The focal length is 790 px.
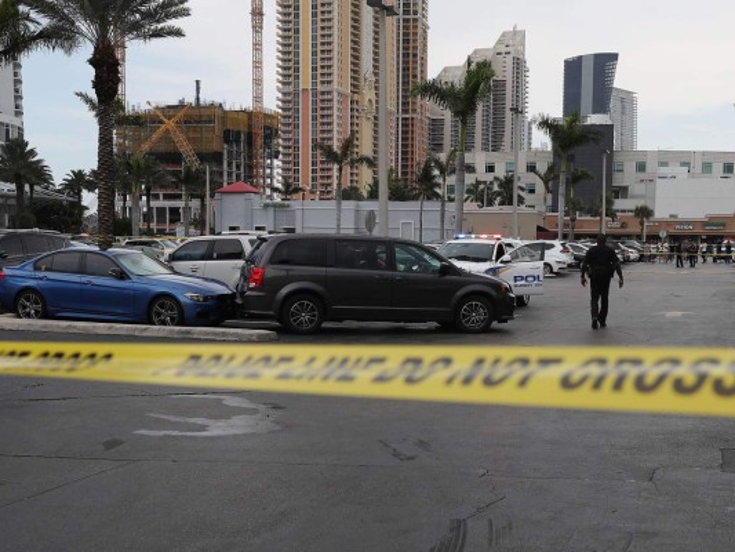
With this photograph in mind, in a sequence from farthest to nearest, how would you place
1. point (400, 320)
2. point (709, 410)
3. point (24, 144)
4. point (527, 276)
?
point (24, 144) → point (527, 276) → point (400, 320) → point (709, 410)

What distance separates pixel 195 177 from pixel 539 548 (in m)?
67.0

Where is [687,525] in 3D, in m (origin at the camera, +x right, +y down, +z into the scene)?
(1.90, 1.47, 4.75)

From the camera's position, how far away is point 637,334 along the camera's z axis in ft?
46.6

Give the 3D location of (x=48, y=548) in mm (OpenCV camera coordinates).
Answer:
(-1775, 1518, 4392)

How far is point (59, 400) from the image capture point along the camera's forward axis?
8.14m

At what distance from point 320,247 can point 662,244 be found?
185ft

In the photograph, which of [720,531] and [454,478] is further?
[454,478]

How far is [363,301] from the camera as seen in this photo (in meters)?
13.5

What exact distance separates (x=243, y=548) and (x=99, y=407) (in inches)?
156

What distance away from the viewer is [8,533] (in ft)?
15.1

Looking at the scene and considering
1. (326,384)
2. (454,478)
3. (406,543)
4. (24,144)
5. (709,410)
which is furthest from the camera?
(24,144)

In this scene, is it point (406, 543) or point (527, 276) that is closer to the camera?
point (406, 543)

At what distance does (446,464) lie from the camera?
6.03 metres

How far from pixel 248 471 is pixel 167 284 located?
8127 mm

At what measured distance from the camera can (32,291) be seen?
548 inches

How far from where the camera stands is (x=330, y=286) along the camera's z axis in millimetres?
13521

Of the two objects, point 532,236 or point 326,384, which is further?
point 532,236

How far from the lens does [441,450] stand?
6.41 meters

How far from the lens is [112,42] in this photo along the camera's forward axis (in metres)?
22.2

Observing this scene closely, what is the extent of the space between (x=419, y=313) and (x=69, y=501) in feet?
30.0

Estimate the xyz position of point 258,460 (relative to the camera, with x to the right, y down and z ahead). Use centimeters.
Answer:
(-84, 141, 609)

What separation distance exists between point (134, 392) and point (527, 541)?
5.28 metres
